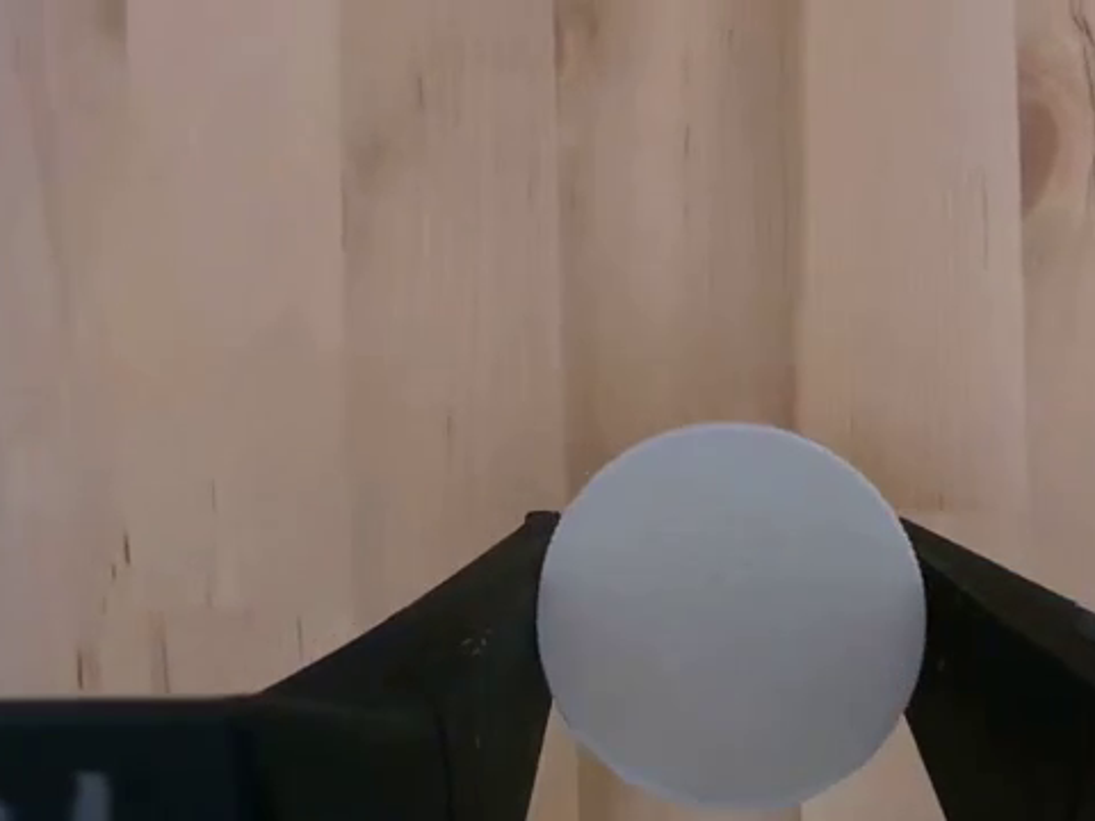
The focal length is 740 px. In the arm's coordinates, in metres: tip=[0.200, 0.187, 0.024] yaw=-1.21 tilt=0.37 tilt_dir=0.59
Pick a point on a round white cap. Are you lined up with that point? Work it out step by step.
Round white cap: pixel (728, 614)
Spot straight below the gripper: (728, 539)
Error right in the picture ≈ 0.000 m
Error up in the picture ≈ -0.004 m
Picture right, in the arm's axes = (cos(yaw), sin(yaw)) = (cos(-1.21), sin(-1.21)) = (0.353, -0.936)
Picture up, in the arm's axes = (-sin(yaw), cos(yaw)) = (0.936, 0.353)
Move = error right · picture right + error up · picture up = 0.000 · (0.353, -0.936) + (-0.004) · (0.936, 0.353) = (-0.004, -0.001) m
Target = tip + move = (0.200, 0.187) + (-0.004, -0.001) = (0.196, 0.186) m
Distance to move = √((-0.004)² + (-0.001)²) = 0.004 m
Lined up (within 0.02 m)? 0.004 < 0.02, so yes
